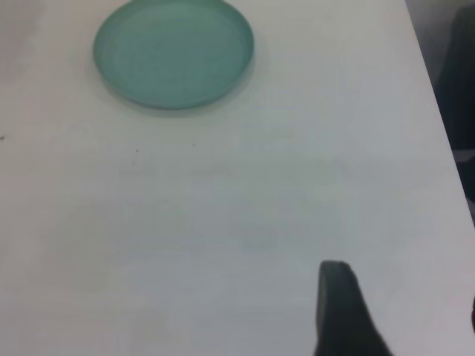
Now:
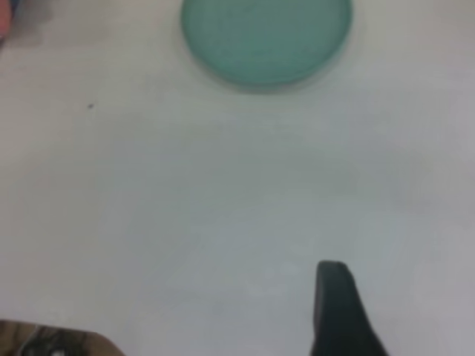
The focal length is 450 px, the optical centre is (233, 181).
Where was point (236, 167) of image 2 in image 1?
[152, 182]
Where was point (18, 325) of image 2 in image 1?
out of view
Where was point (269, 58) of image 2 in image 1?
[179, 84]
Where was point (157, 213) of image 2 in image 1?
[72, 231]
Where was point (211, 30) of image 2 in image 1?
[122, 61]
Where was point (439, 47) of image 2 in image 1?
[326, 71]
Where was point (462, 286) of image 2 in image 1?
[367, 270]
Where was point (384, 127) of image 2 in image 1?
[286, 138]
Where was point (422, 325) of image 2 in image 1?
hidden
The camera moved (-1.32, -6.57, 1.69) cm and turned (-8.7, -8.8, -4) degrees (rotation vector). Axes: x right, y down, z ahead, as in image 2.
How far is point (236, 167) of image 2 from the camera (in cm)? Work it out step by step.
Match in image 1: (152, 182)
Lens distortion: small
With the camera's turn undone = (152, 182) rotated by (8.7, 8.8, 4) degrees = (224, 110)
Parallax in y = 110 - 167 = -57 px
Pixels from centre = 110 - 181 = -71 px
Depth = (focal length · move down - pixels from centre · move ahead) / parallax = (450 · (-6.57) - (-71) · 1.69) / (-57) = (-2956.5 - (-119.99)) / (-57) = -2836.51 / (-57) = 49.8 cm
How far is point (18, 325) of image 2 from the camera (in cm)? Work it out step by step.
Match in image 1: out of view, so can't triangulate
Depth ≈ 45.2 cm
